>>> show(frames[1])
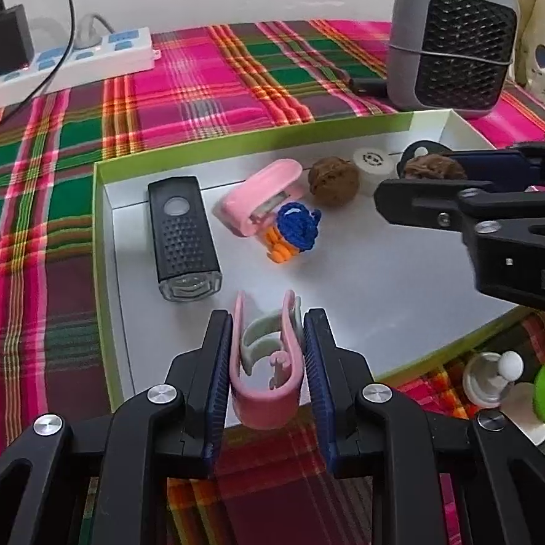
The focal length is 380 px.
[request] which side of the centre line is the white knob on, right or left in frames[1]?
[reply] right
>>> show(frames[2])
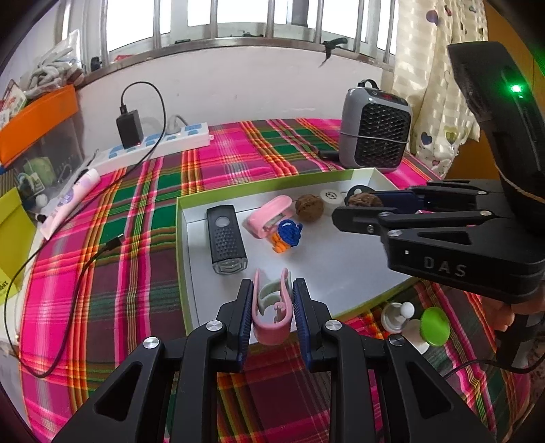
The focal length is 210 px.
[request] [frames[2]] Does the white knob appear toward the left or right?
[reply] right
